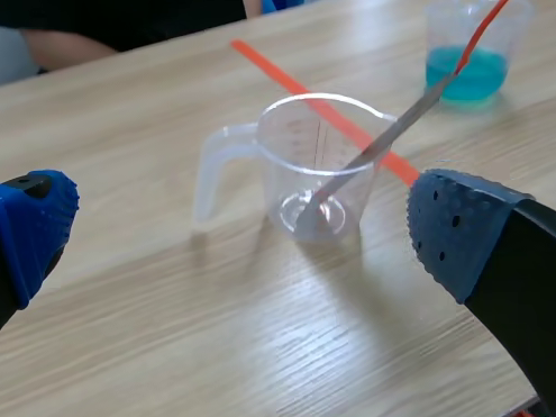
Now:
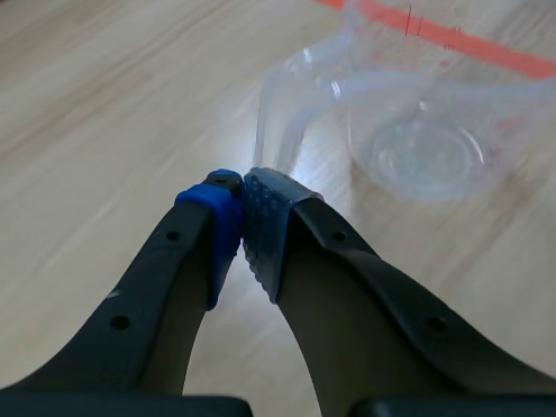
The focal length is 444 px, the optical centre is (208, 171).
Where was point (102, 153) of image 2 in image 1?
[125, 165]
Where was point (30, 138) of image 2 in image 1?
[87, 146]
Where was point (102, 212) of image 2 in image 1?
[109, 198]
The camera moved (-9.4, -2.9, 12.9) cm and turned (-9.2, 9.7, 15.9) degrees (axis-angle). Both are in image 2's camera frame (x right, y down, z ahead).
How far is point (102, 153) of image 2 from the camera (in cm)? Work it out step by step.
In image 1: (125, 165)
Lens distortion: small
Without the rotation = (125, 165) rotated by (9.2, -9.7, -15.9) degrees = (35, 127)
Disparity in x = 35 − 102 = -67 px
Pixels from centre = 35 − 208 = -173 px
Depth = (focal length × move right − pixels from centre × move ahead) / disparity = (444 × (-9.4) − (-173) × 12.9) / (-67) = (-4173.6 − (-2231.7)) / (-67) = -1941.9 / (-67) = 29.0 cm
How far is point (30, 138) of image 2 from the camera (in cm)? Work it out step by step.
In image 1: (87, 146)
Lens distortion: small
Without the rotation = (87, 146) rotated by (9.2, -9.7, -15.9) degrees = (-13, 118)
Disparity in x = -13 − 30 = -43 px
Pixels from centre = -13 − 208 = -221 px
Depth = (focal length × move right − pixels from centre × move ahead) / disparity = (444 × (-9.4) − (-221) × 12.9) / (-43) = (-4173.6 − (-2850.9)) / (-43) = -1322.7 / (-43) = 30.8 cm
